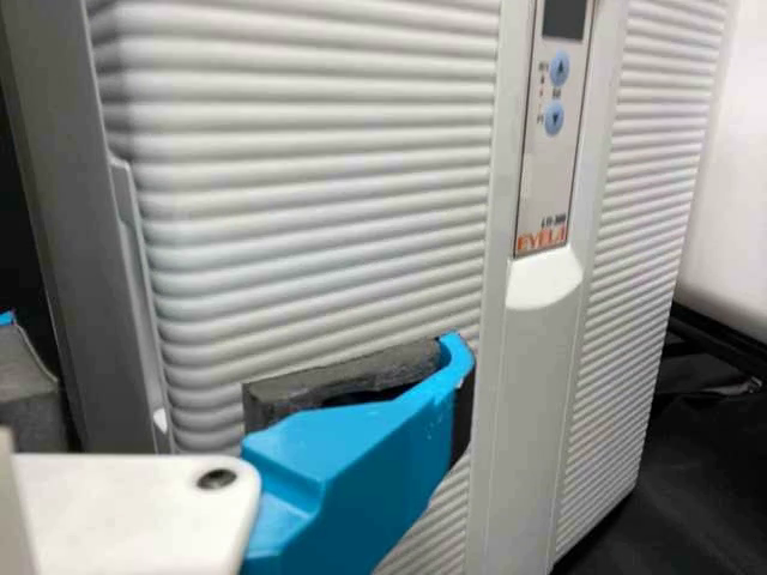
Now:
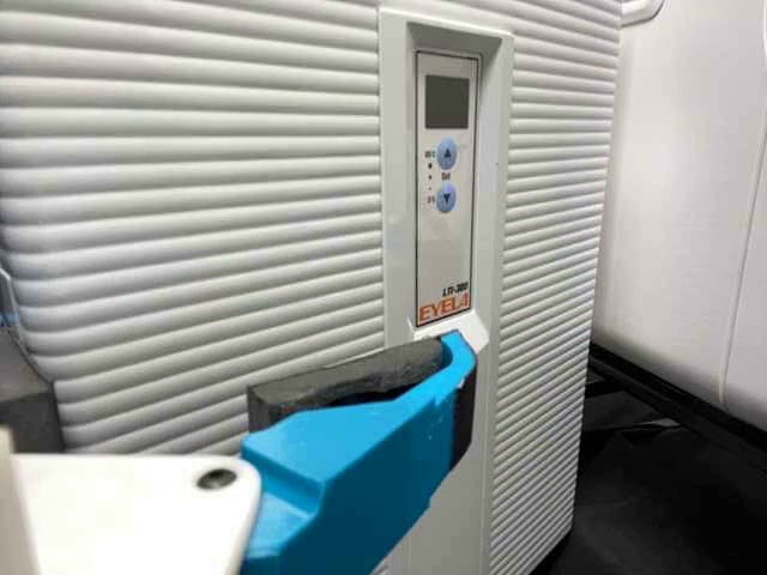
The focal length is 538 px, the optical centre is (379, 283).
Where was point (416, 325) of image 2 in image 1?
[513, 256]
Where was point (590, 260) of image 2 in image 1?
[685, 203]
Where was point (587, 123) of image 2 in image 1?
[698, 50]
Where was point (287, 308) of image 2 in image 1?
[393, 223]
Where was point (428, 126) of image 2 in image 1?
[544, 34]
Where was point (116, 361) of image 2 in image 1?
[230, 262]
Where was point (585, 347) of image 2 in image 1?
[670, 298]
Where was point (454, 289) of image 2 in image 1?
[553, 221]
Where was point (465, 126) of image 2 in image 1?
[580, 37]
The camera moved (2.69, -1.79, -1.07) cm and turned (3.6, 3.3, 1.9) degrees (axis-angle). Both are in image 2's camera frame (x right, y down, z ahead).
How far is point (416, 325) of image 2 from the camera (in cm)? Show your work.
Match in image 1: (513, 256)
Lens distortion: small
Without the rotation = (513, 256) rotated by (-3.6, -3.3, -1.9) degrees = (480, 286)
Shift in x = 480 − 416 = 64 px
Pixels from centre = 480 − 379 = 101 px
Depth = (focal length × move right − pixels from centre × move ahead) / shift = (538 × 2.69 − 101 × (-1.07)) / 64 = (1447.22 − (-108.07)) / 64 = 1555.29 / 64 = 24.3 cm
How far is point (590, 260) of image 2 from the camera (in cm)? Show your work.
Match in image 1: (685, 203)
Lens distortion: small
Without the rotation = (685, 203) rotated by (-3.6, -3.3, -1.9) degrees = (641, 230)
Shift in x = 641 − 590 = 51 px
Pixels from centre = 641 − 379 = 262 px
Depth = (focal length × move right − pixels from centre × move ahead) / shift = (538 × 2.69 − 262 × (-1.07)) / 51 = (1447.22 − (-280.34)) / 51 = 1727.56 / 51 = 33.9 cm
